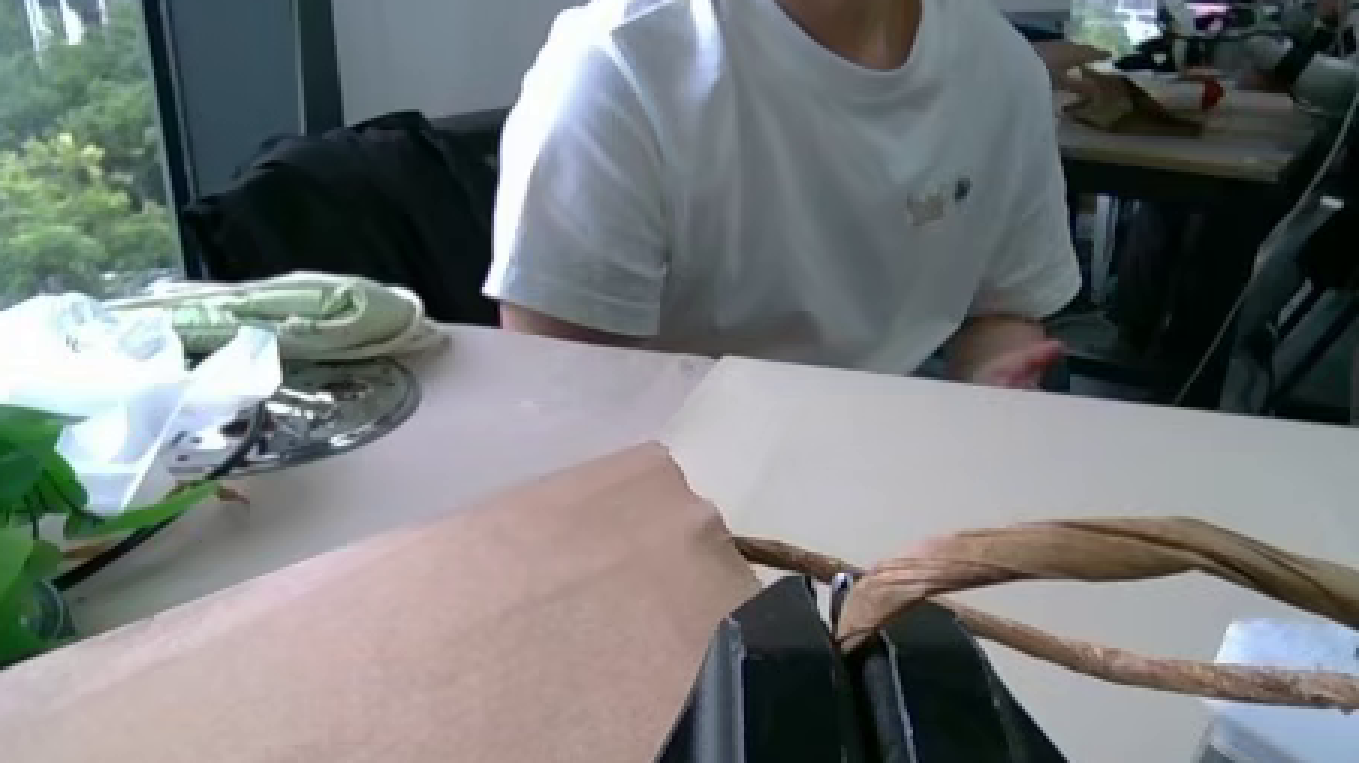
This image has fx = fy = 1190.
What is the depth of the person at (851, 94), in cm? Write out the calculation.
True size ≈ 39.5 cm
Opposite edges: (534, 61), (1052, 115)
Size in the image = √((1052 − 534)² + (115 − 61)²) = 521 px
Depth = focal length × true size ÷ size in the image = 1190 × 39.5 ÷ 521 = 90.2 cm
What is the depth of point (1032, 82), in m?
0.905
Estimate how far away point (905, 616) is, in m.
0.081
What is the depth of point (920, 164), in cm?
87.4
